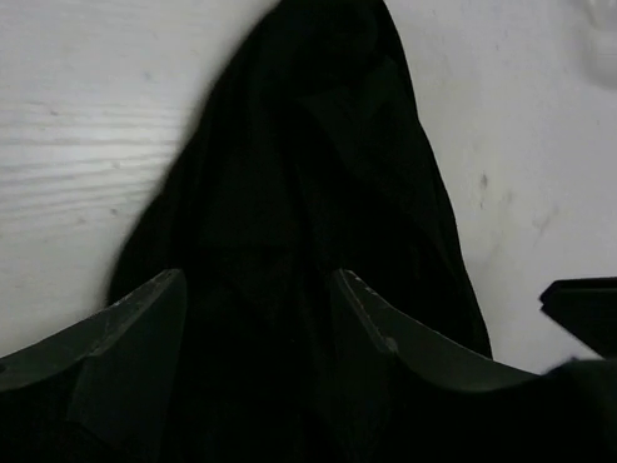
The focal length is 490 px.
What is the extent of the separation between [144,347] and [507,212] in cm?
32.2

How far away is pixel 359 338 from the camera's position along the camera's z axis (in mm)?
102

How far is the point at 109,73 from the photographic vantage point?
7.72 inches

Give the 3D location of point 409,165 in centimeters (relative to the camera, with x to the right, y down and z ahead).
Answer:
(4.9, -3.2, 24.4)

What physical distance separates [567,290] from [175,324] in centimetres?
17.6

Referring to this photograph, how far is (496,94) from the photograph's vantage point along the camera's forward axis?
37.3 cm

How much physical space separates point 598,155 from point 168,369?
18.58 inches

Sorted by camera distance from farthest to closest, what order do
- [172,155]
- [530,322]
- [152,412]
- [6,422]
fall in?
[530,322] > [172,155] > [152,412] > [6,422]

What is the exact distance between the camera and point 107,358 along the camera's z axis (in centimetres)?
8.1

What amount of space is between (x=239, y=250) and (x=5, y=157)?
3.83 inches

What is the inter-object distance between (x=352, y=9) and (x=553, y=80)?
258 millimetres

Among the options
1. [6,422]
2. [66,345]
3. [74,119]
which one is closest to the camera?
[6,422]

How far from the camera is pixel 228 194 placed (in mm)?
210

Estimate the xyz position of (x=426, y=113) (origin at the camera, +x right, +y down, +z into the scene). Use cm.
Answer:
(7.5, -7.6, 32.0)

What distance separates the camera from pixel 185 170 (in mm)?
207

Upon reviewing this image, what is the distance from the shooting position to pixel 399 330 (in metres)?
0.095

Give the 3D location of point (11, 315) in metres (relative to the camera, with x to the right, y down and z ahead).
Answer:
(-0.107, 0.031, 0.168)

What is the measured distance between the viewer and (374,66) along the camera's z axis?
0.798 ft

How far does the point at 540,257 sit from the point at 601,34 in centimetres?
26.3

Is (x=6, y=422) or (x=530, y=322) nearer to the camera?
(x=6, y=422)

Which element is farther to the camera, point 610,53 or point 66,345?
point 610,53

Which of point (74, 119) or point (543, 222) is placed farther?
point (543, 222)

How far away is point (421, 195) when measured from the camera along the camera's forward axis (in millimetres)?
247
